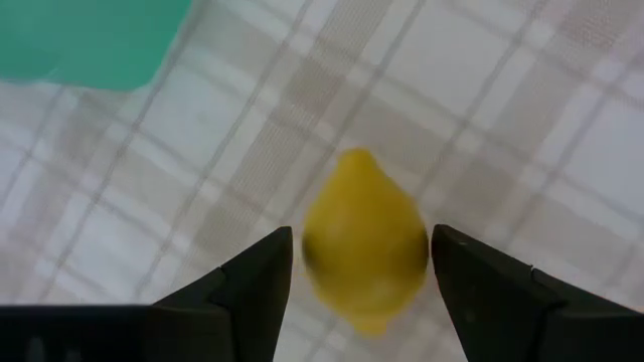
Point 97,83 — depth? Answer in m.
0.116 m
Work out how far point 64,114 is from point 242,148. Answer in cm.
8.0 cm
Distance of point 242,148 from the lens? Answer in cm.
13.2 cm
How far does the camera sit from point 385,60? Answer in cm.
12.5 cm
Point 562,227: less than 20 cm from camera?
Yep
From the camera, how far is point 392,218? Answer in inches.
3.5 in
